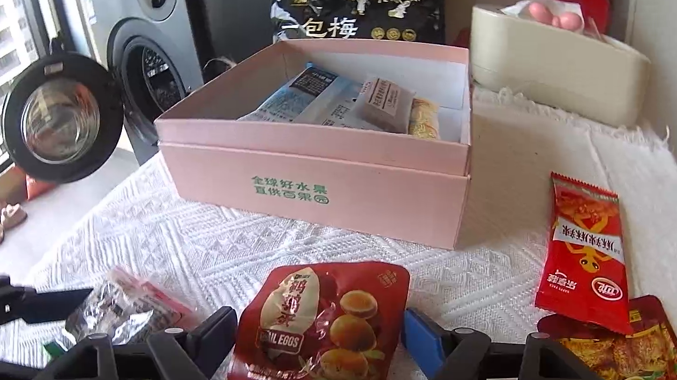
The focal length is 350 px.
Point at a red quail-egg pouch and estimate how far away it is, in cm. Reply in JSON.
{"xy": [327, 335], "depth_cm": 12.6}
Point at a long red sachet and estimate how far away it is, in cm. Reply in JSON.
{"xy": [587, 252], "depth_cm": 16.0}
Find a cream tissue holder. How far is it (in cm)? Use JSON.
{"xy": [556, 56], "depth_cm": 27.7}
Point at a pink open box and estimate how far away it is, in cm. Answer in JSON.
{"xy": [313, 177], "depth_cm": 18.7}
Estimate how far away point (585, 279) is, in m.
0.15
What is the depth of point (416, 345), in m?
0.11
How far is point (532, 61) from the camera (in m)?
0.30
